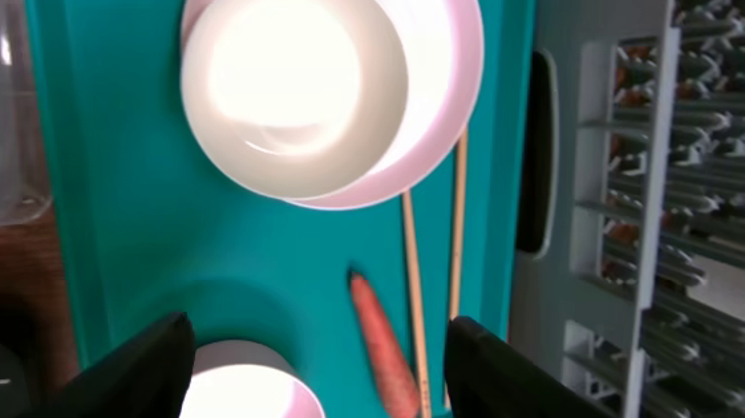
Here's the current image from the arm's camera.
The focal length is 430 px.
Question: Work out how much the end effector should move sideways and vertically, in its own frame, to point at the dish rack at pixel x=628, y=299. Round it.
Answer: 19 cm to the right; 11 cm down.

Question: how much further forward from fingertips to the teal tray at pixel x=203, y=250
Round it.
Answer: 16 cm.

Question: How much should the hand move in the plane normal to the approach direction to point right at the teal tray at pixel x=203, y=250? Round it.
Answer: 7 cm to the left; 9 cm down.

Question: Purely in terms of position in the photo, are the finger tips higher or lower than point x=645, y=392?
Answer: Higher.

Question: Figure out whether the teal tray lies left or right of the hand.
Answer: Left.

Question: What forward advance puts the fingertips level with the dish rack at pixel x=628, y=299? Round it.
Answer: 13 cm.

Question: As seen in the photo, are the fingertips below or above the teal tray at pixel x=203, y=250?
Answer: Below.

